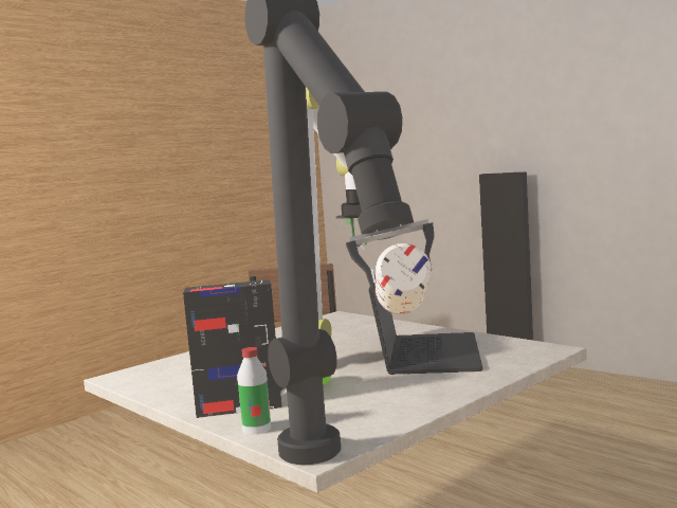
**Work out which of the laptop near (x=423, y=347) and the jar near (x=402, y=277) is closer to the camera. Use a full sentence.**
Of the laptop near (x=423, y=347) and the jar near (x=402, y=277), nearest the camera position is the jar.

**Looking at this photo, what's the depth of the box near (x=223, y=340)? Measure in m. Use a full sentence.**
The scene depth at the box near (x=223, y=340) is 1.46 m.

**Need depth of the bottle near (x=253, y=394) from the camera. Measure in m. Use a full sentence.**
Measured from the camera, the bottle near (x=253, y=394) is 1.35 m away.

